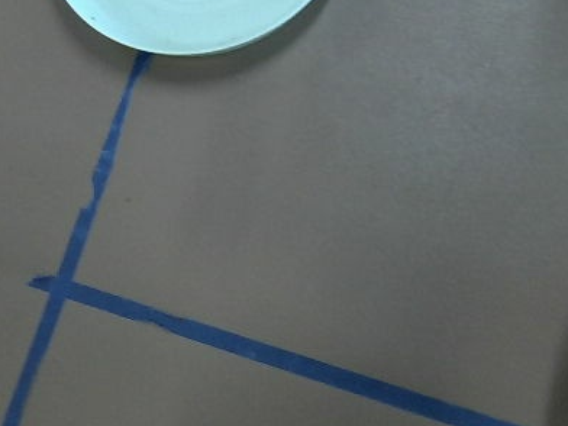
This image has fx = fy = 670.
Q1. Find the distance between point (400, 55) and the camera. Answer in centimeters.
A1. 37.4 centimeters

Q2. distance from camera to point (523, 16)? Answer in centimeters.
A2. 37.3 centimeters

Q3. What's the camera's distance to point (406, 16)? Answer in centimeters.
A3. 37.9 centimeters

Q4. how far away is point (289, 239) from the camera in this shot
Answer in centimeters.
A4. 35.8 centimeters

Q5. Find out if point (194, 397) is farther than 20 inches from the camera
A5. no

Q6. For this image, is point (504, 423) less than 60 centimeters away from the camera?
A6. yes

